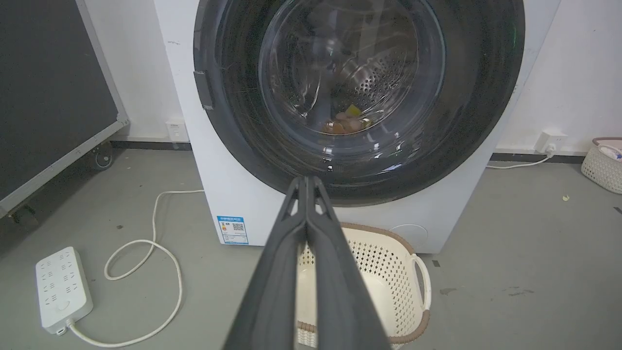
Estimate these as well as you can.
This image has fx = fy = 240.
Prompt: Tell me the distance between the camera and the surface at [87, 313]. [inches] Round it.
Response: About 21 in

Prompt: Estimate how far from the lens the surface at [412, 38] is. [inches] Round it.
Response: About 15 in

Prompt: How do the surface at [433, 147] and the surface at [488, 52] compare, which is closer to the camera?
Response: The surface at [488, 52]

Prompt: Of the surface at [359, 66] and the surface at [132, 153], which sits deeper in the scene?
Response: The surface at [132, 153]

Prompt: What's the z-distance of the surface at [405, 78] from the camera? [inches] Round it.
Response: About 16 in

